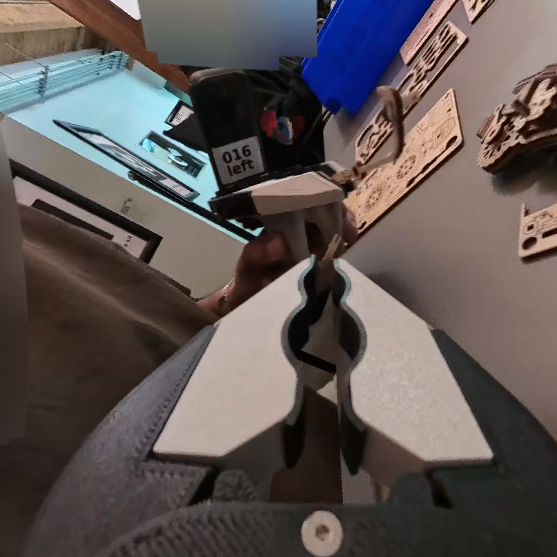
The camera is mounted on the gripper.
Input: I'm trying to tell which is farther from the camera, pixel x=360, y=64 or pixel x=71, y=252.
Output: pixel x=360, y=64
Input: Is pixel x=243, y=530 set back farther from the camera than pixel x=239, y=214? Write 1 for yes and 0 for no.
Output: 0
Input: closest to cam between pixel x=33, y=140 and pixel x=266, y=329?
Output: pixel x=266, y=329
Input: the depth at pixel x=452, y=475, in inches?
Output: 2.2
Input: Tell me the distance between pixel x=239, y=214 and pixel x=243, y=530. I need it in inches.
Output: 7.9
